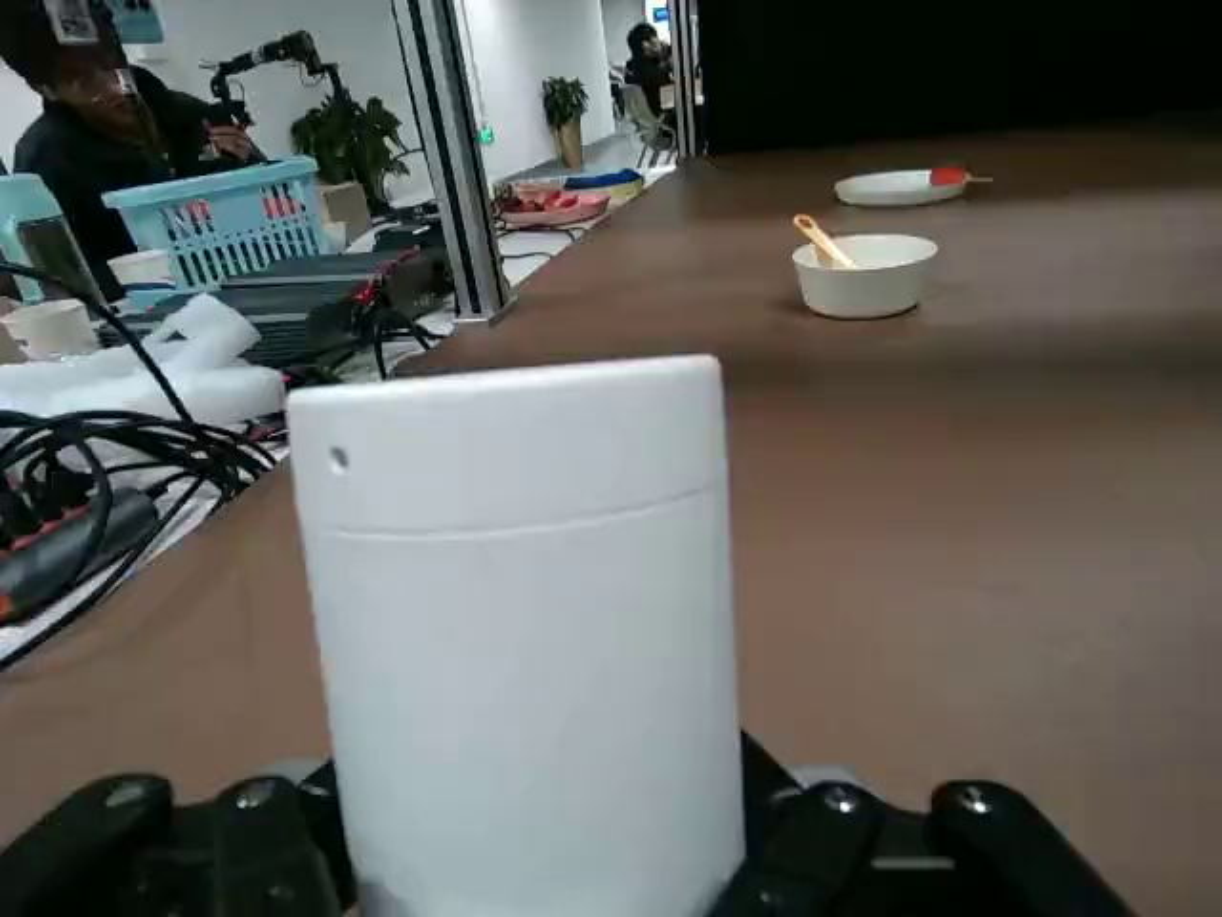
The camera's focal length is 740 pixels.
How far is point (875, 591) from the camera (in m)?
0.32
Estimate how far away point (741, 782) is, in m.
0.10
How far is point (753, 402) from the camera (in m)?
0.51
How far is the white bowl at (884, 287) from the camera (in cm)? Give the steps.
Actual span: about 10.3 cm
Opposite edges: (799, 277), (927, 277)
Span in pixels = 927 - 799 = 128 px
Depth = focal length * actual span / span in pixels = 740 * 10.3 / 128 = 59.5 cm
